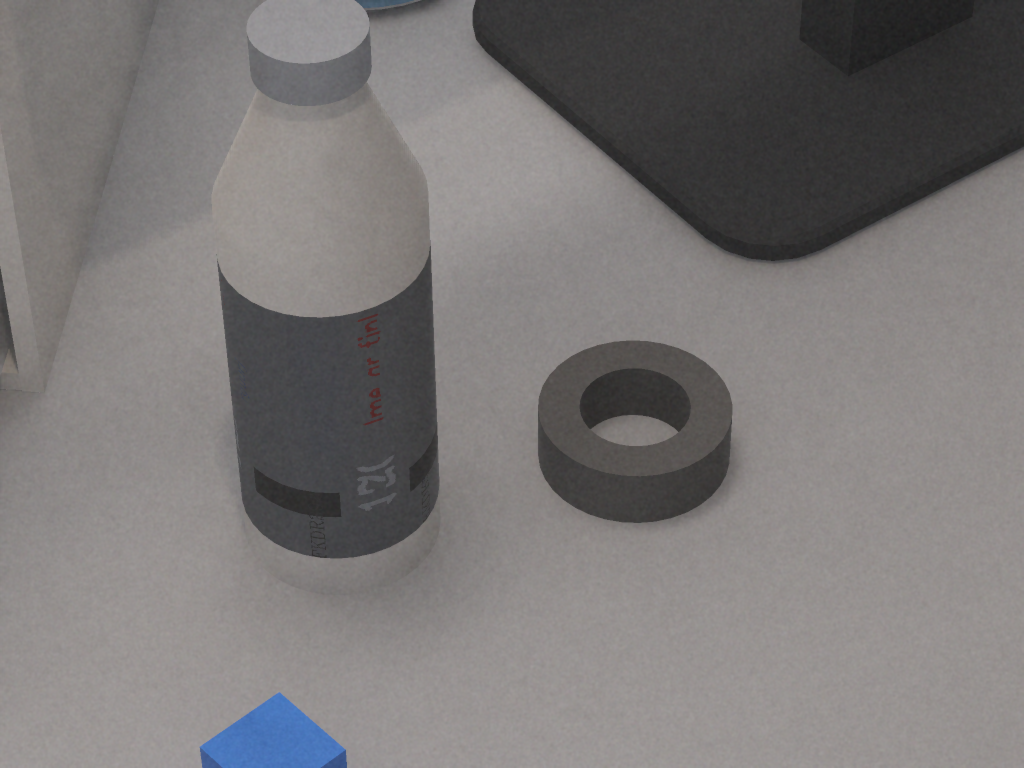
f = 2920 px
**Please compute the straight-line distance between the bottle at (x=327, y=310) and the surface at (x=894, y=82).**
0.292 m

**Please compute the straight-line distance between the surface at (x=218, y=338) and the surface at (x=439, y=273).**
0.073 m

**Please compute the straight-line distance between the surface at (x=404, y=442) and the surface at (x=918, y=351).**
0.183 m

